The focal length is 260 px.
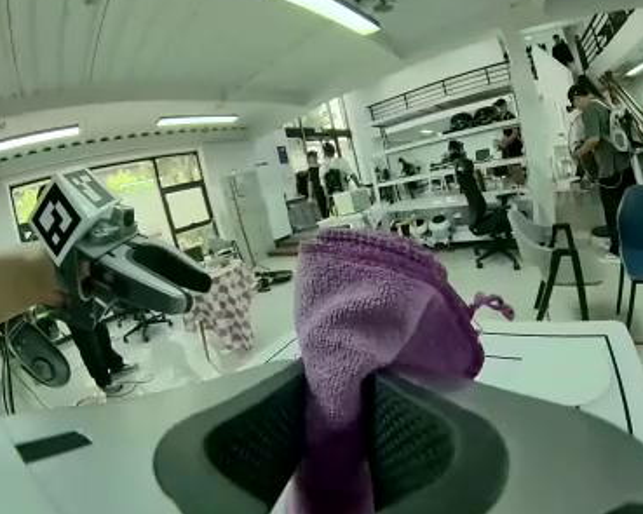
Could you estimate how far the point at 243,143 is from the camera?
5869 millimetres

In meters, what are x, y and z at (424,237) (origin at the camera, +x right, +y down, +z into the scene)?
(1.490, -0.262, 3.655)

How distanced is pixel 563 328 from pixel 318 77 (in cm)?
472.4

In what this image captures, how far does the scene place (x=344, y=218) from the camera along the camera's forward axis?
3.307 meters

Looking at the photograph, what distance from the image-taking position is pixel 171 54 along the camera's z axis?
224.4 cm

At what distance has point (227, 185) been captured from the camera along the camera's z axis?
209.19 inches

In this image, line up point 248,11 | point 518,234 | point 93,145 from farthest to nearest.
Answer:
1. point 93,145
2. point 248,11
3. point 518,234

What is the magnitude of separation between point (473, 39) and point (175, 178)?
598.0 centimetres

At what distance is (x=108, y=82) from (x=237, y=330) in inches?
126.81

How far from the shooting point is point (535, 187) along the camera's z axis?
2623 millimetres

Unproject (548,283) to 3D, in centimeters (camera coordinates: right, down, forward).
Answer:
(123.7, 17.2, 117.9)

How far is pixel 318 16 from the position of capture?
2220mm

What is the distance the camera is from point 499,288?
2.172 m

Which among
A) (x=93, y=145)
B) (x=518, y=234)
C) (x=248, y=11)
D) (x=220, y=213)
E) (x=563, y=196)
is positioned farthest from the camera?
(x=220, y=213)

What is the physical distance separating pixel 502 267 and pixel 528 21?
328.1cm

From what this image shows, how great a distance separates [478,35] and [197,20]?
344.4 centimetres

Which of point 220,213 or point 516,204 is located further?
point 220,213

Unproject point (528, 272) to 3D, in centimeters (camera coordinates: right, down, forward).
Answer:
(204.1, 19.7, 220.4)

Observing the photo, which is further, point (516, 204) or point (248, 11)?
point (516, 204)

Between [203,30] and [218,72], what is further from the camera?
[218,72]

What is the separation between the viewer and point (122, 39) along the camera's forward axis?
1.688 metres

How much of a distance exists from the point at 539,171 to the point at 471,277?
1676 millimetres

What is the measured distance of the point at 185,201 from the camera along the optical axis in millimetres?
5394
